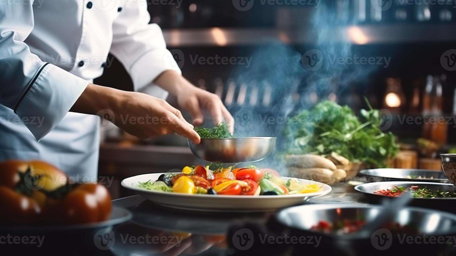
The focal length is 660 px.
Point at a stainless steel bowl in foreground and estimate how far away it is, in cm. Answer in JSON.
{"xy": [234, 149], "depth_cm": 110.9}
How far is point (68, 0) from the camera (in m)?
1.29
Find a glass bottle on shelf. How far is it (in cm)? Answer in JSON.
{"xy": [433, 112], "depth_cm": 245.8}
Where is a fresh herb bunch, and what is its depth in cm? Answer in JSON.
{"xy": [342, 134], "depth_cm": 140.5}
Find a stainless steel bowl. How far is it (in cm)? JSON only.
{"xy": [404, 174], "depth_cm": 127.3}
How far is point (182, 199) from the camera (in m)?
0.95
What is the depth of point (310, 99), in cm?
257.3
